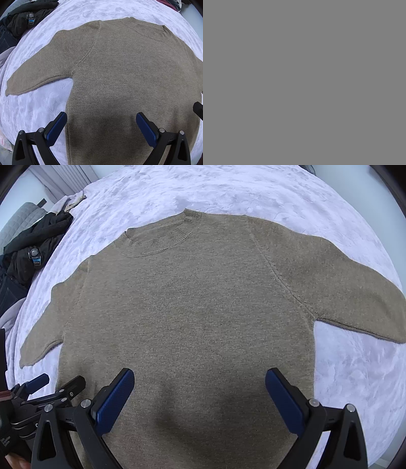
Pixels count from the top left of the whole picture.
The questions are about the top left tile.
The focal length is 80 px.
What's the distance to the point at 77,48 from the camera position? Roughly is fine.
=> I'd say 7 inches.
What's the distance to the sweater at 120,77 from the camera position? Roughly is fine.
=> I'd say 6 inches.
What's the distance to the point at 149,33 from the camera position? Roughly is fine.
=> I'd say 7 inches.
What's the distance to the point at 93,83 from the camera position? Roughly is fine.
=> I'd say 6 inches.
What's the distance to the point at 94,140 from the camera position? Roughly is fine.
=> I'd say 5 inches.
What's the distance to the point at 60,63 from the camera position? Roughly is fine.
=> I'd say 7 inches.
